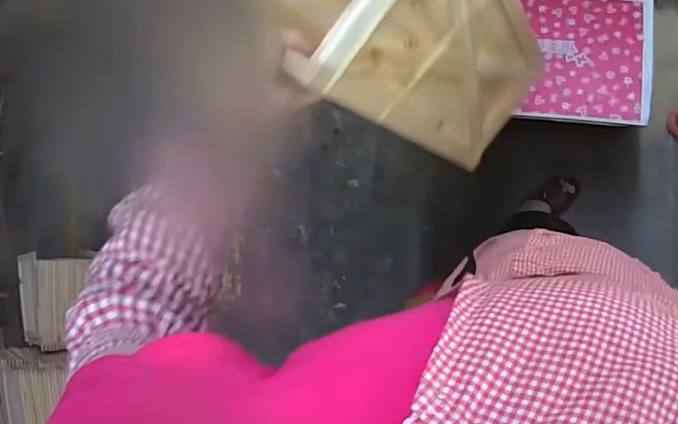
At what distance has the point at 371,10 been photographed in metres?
0.42

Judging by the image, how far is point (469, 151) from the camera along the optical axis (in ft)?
2.27

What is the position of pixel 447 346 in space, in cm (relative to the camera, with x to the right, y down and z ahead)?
(4.1, 5.2, 18.1)

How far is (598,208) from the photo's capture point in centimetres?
116.3

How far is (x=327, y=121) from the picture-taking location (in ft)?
5.22

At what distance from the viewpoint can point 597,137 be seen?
117.7 cm

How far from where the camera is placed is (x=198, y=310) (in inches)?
14.19

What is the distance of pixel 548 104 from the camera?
87.8cm

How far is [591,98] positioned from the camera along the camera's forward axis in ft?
2.76

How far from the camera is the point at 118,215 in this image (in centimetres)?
36.6
